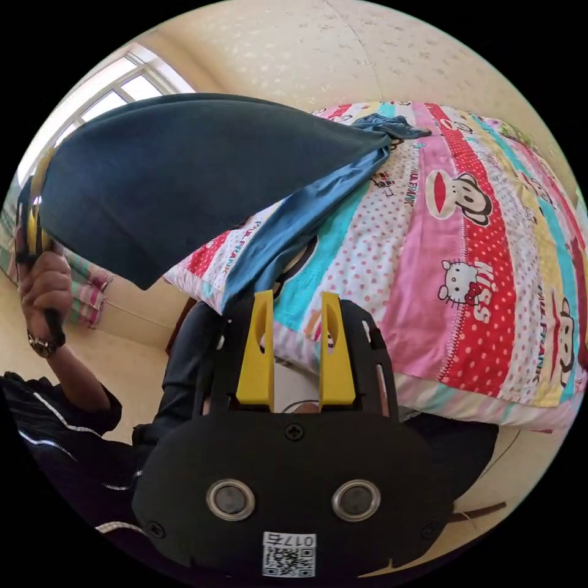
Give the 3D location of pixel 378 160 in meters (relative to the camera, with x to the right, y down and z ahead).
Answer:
(0.240, -0.391, 0.352)

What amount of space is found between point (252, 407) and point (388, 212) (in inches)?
14.77

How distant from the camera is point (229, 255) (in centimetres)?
40.8

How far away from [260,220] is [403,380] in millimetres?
461

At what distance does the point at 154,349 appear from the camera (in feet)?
3.914

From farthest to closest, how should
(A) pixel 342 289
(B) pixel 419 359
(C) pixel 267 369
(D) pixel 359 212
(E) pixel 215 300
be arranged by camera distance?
(E) pixel 215 300 > (D) pixel 359 212 > (A) pixel 342 289 > (B) pixel 419 359 > (C) pixel 267 369

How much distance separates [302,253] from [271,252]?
2.36 inches

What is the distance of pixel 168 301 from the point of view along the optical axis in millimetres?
1271

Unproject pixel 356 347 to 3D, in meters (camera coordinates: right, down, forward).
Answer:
(0.031, 0.024, 0.078)

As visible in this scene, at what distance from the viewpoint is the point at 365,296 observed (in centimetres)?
23.5

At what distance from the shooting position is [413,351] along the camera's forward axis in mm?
186

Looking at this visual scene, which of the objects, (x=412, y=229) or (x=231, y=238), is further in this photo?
(x=231, y=238)

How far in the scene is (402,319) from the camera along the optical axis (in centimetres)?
20.5

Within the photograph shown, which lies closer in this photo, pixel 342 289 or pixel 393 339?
pixel 393 339

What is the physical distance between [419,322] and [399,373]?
74 mm

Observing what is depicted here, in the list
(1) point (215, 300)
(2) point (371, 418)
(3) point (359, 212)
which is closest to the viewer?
(2) point (371, 418)

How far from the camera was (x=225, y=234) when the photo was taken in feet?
1.539

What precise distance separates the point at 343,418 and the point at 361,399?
1.5 cm

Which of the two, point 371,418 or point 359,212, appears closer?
point 371,418

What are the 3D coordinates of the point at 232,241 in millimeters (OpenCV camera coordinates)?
(-164, -154, 429)

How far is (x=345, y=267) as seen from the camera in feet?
0.892

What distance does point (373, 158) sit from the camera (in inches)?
14.02

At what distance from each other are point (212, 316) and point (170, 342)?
1406mm
